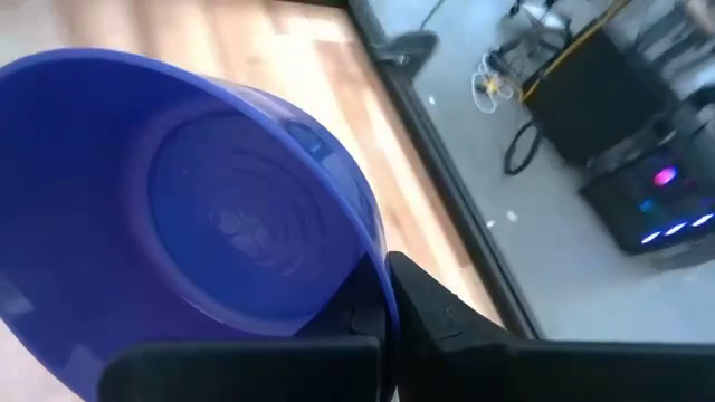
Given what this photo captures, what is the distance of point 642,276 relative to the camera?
184.7 cm

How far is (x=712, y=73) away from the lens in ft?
5.695

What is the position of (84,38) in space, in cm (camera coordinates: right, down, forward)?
(-22.3, -13.5, 29.4)

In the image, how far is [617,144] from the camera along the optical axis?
1.945m

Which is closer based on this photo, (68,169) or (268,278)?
(68,169)

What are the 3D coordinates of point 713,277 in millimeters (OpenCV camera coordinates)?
(2106, 442, 2118)

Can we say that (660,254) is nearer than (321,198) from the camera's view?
No

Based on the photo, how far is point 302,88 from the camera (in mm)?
369

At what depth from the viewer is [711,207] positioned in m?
1.573

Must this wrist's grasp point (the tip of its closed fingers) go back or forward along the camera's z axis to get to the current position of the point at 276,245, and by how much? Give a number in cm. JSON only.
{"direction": "forward", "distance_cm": 2.1}

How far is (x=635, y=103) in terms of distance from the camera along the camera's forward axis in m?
1.742

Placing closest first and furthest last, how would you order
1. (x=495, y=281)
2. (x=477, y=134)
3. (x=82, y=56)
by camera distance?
(x=82, y=56) → (x=495, y=281) → (x=477, y=134)

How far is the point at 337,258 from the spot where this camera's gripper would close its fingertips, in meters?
0.023

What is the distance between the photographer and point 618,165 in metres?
1.864

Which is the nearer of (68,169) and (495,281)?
(68,169)

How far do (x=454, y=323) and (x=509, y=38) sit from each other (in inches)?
107.90

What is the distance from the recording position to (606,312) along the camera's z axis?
1602 millimetres

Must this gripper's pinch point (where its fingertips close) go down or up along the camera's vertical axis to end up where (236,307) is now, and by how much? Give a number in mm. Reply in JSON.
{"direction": "down", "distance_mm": 22}

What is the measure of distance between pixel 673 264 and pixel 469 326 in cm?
239.5

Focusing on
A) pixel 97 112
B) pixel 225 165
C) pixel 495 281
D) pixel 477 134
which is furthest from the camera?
pixel 477 134

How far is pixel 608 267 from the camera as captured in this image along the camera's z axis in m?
1.761

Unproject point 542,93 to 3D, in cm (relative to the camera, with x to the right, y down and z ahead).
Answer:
(105.6, -62.3, 204.3)

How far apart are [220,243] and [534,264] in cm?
165.9

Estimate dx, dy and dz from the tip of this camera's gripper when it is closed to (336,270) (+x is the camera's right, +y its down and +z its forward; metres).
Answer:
(-0.017, 0.005, 0.017)

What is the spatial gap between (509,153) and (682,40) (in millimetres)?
986

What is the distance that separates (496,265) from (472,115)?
1.658 m

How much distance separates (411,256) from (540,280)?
1.422 metres
